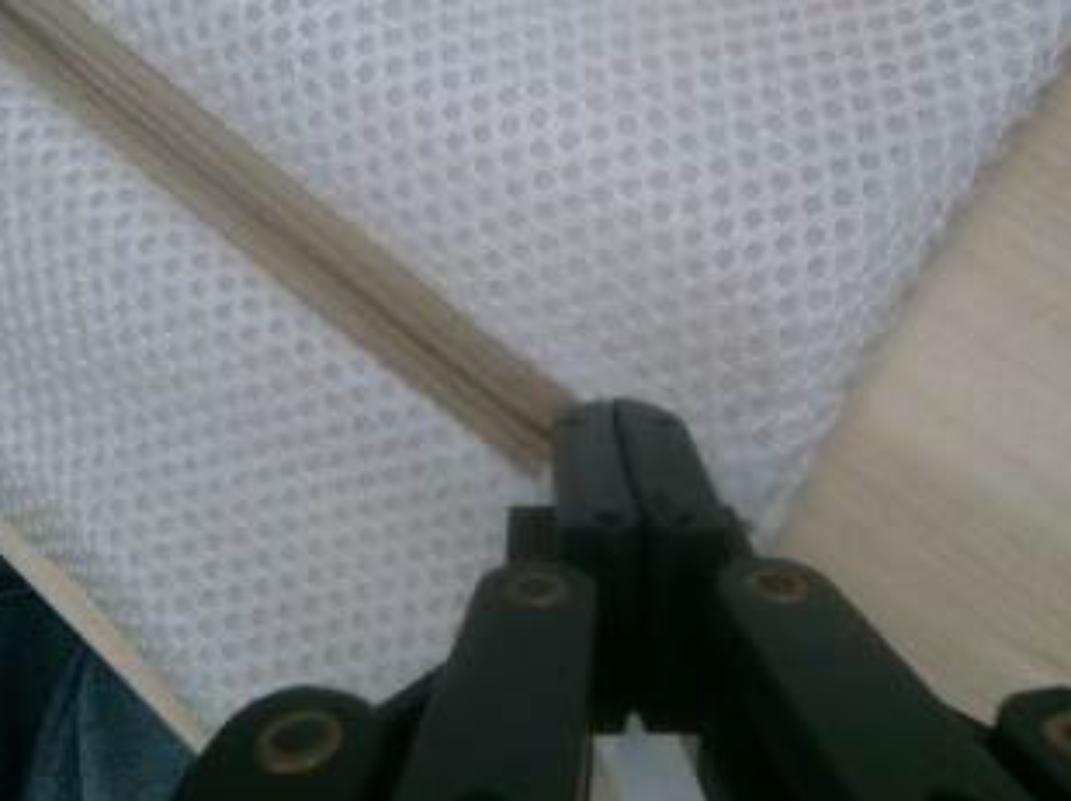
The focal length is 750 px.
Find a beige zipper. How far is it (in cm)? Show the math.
Location: (358, 286)
Opposite edges: (238, 245), (290, 180)
Apparent span = sqrt((290 - 238)^2 + (245 - 180)^2) = 83 px
Physical span: about 1.3 cm
Distance from the camera = focal length * physical span / apparent span = 750 * 1.3 / 83 = 11.7 cm
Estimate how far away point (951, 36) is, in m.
0.099
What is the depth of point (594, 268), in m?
0.108
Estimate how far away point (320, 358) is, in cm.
11.4
